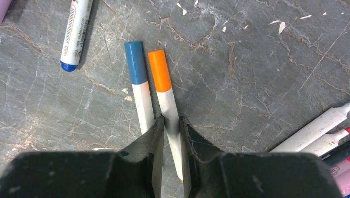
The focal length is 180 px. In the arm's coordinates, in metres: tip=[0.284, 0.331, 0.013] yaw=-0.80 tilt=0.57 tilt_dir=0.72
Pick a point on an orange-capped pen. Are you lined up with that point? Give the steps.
Orange-capped pen: at (159, 70)
Going straight down, the gripper lands at: (172, 119)
Gap right in the picture: about -0.009 m
Gap up in the picture: about 0.042 m
Picture right, in the arm's axes = (cos(yaw), sin(yaw)) = (cos(-0.80), sin(-0.80)) = (0.697, -0.717)
Picture up, in the arm's axes = (-sin(yaw), cos(yaw)) = (0.717, 0.697)
Move = gap right * picture right + gap up * picture up = -0.009 * (0.697, -0.717) + 0.042 * (0.717, 0.697) = (0.024, 0.036) m
Goal = tip + move = (0.284, 0.331) + (0.024, 0.036) = (0.308, 0.367) m
Length of the move = sqrt(0.024^2 + 0.036^2) = 0.043 m
Lined up (within 0.02 m)? 0.043 >= 0.02, so no
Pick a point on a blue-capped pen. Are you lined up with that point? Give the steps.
Blue-capped pen: at (135, 62)
Going straight down, the gripper lands at: (172, 119)
Gap right in the picture: about -0.026 m
Gap up in the picture: about 0.048 m
Picture right, in the arm's axes = (cos(yaw), sin(yaw)) = (cos(-0.80), sin(-0.80)) = (0.697, -0.717)
Picture up, in the arm's axes = (-sin(yaw), cos(yaw)) = (0.717, 0.697)
Move = gap right * picture right + gap up * picture up = -0.026 * (0.697, -0.717) + 0.048 * (0.717, 0.697) = (0.016, 0.052) m
Goal = tip + move = (0.284, 0.331) + (0.016, 0.052) = (0.300, 0.383) m
Length of the move = sqrt(0.016^2 + 0.052^2) = 0.054 m
Lined up (within 0.02 m)? 0.054 >= 0.02, so no
